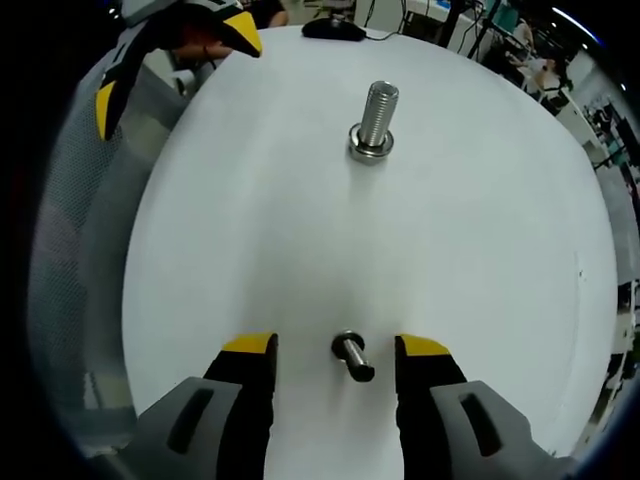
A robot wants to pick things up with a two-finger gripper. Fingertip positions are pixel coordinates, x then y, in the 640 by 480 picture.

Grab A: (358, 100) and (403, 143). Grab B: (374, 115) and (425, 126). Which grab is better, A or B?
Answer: A

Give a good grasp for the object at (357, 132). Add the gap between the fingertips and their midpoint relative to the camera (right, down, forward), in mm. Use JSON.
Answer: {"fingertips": [[347, 114], [403, 130]], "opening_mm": 41, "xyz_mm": [34, -86, 127]}

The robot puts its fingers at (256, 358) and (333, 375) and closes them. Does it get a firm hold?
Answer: No

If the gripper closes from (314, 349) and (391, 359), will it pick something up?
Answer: Yes

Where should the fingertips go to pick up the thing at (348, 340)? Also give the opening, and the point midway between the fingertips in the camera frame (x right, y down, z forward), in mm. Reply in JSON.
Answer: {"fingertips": [[303, 352], [401, 353]], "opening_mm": 52, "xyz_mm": [14, 57, 98]}

